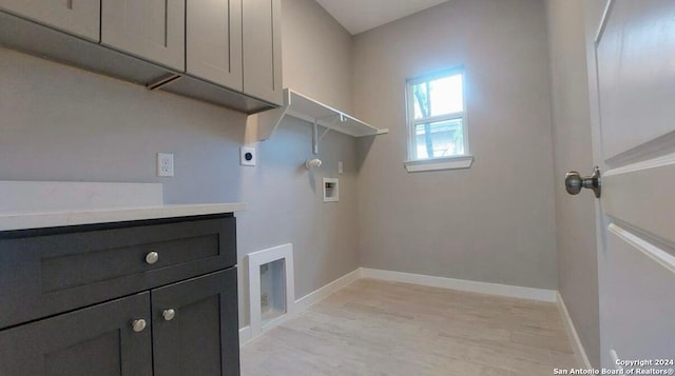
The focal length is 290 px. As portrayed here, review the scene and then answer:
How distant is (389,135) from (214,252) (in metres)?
2.37

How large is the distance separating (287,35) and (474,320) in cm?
253

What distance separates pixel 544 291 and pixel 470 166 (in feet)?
3.81

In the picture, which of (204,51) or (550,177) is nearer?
(204,51)

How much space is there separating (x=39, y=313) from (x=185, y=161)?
98 centimetres

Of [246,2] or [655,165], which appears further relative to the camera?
[246,2]

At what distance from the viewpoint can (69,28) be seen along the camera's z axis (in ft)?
2.97

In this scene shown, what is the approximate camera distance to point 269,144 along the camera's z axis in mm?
2105

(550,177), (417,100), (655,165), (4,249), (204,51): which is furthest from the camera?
(417,100)

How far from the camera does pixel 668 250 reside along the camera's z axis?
0.34 metres

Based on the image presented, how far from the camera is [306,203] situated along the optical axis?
2.46 metres

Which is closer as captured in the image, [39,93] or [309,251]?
[39,93]

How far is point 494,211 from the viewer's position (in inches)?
101

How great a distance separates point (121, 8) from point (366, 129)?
2.16 metres

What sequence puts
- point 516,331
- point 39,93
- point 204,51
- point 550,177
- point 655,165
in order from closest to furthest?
point 655,165 → point 39,93 → point 204,51 → point 516,331 → point 550,177

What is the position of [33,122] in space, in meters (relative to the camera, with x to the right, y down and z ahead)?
(-1.08, -0.23, 1.04)

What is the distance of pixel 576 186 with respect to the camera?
2.23 feet

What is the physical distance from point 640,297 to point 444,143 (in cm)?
257

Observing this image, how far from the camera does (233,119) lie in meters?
1.79

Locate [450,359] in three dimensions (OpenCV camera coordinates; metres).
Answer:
(0.60, 0.92, 1.56)

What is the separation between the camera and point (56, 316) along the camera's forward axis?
2.26ft

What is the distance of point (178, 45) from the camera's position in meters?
1.20

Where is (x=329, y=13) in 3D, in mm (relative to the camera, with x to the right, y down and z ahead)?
(-77, -1696, 2834)
